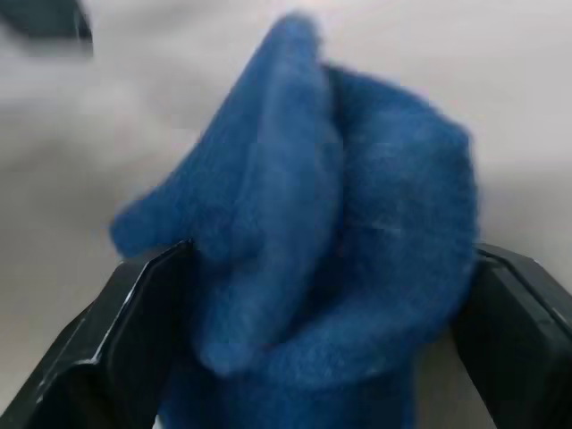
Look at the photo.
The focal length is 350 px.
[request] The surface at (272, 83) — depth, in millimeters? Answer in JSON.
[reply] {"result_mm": 78}
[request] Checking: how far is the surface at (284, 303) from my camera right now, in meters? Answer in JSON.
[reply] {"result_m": 0.067}
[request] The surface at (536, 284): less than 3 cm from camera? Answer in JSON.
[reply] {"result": false}
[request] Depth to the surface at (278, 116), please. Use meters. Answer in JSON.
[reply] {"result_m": 0.074}
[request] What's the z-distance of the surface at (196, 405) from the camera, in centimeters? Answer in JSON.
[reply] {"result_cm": 8.0}
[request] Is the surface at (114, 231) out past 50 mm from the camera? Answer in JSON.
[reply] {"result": true}
